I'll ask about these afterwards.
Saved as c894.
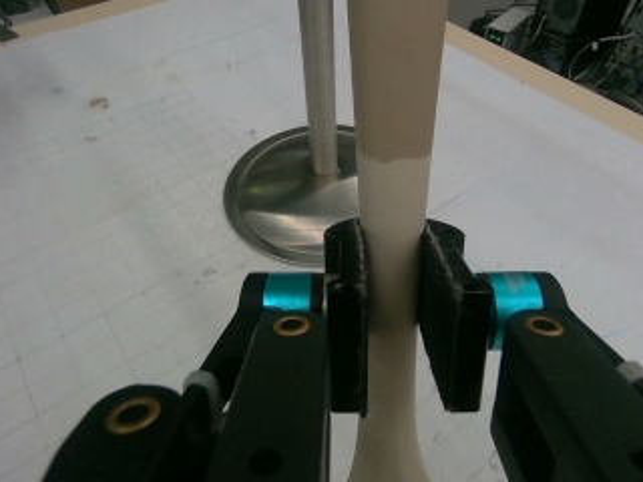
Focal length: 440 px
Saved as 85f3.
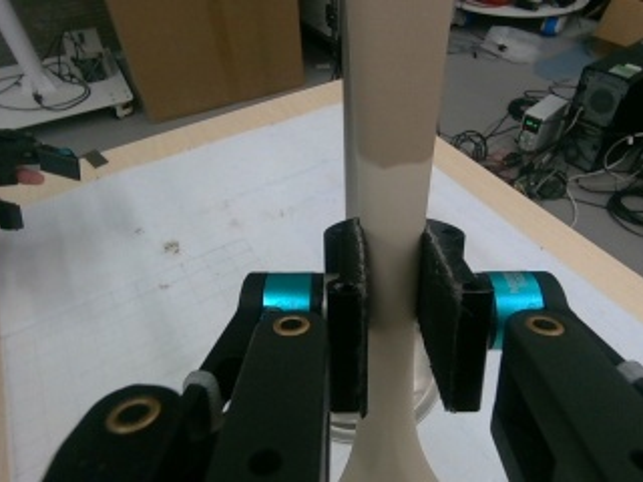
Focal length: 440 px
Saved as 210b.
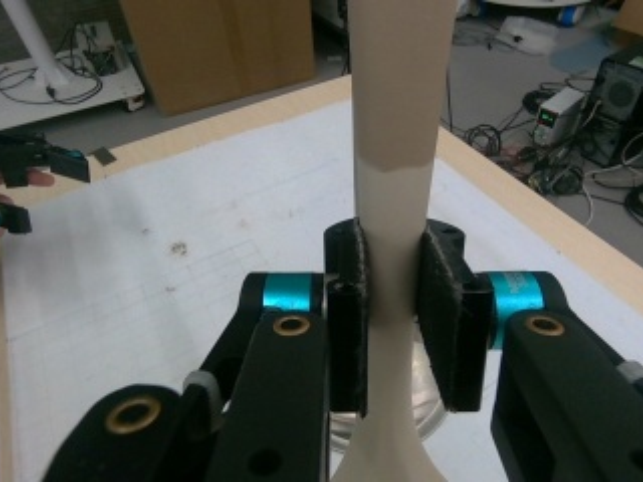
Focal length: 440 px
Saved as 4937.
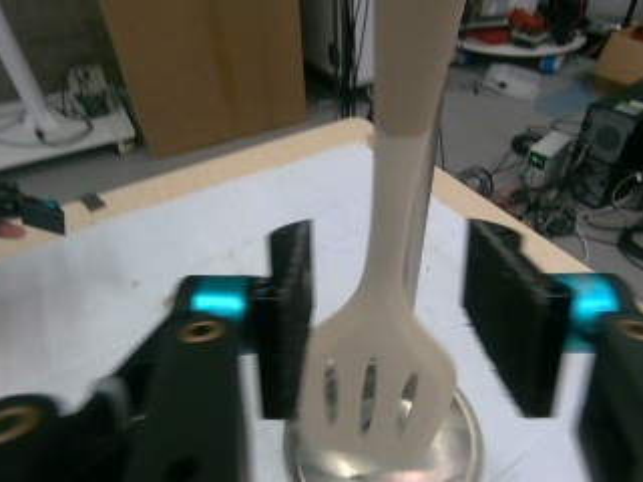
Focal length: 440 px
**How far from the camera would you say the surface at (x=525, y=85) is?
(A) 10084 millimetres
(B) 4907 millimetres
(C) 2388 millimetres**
(C)

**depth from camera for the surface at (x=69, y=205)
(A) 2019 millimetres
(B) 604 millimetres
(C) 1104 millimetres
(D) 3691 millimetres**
(B)

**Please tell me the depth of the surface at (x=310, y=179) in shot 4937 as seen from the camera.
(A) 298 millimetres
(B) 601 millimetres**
(B)

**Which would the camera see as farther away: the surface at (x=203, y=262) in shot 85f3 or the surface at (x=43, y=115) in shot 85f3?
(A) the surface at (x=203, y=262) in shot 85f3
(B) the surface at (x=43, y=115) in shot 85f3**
(B)

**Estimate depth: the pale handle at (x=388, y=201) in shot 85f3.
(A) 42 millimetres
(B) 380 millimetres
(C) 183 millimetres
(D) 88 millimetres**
(D)

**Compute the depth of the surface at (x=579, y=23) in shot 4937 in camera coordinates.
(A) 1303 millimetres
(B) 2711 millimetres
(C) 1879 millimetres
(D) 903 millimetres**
(B)

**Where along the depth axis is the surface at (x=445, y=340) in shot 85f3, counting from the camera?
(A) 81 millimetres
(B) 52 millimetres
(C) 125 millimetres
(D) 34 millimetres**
(A)

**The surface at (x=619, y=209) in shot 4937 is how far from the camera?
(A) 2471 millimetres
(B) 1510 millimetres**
(B)

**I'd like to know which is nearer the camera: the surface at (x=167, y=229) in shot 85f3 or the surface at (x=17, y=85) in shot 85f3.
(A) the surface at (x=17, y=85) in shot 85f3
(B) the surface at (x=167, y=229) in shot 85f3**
(B)

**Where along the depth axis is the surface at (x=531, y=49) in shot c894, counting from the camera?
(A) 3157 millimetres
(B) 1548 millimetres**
(B)

